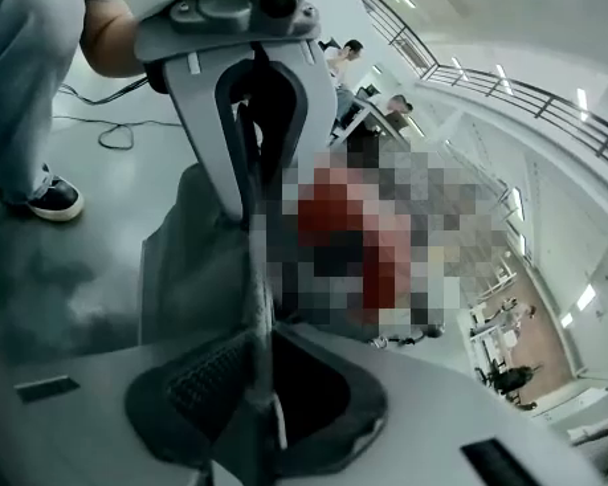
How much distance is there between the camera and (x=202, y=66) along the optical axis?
70mm

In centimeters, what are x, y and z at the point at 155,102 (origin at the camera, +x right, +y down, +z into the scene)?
(-68.0, -67.1, 64.4)

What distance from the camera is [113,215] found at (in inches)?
13.52

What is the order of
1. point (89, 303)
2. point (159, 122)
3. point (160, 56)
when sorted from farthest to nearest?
point (159, 122) > point (89, 303) > point (160, 56)

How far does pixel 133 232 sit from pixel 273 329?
0.474m

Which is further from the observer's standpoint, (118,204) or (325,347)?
(118,204)

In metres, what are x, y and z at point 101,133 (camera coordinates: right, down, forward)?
(-0.657, -0.362, 0.389)

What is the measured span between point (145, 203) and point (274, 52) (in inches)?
20.90

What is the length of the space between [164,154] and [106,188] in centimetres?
26.3

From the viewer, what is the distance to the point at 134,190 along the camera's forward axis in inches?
16.23

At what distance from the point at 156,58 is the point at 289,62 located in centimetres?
7.3

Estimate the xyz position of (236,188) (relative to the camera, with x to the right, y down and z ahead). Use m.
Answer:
(-0.035, -0.029, 0.098)

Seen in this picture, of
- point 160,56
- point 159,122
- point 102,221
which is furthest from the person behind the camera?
point 159,122

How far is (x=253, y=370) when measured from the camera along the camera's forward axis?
92mm

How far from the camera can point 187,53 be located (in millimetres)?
64

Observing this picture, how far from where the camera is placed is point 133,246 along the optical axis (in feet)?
1.158

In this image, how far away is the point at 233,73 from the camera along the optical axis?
8.0 centimetres

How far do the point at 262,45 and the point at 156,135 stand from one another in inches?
30.36

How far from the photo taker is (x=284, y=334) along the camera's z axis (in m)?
0.096

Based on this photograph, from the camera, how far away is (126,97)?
0.531 meters

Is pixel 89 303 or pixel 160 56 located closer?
pixel 160 56

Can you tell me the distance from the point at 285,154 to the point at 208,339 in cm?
10.3

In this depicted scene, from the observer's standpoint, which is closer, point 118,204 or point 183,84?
point 183,84
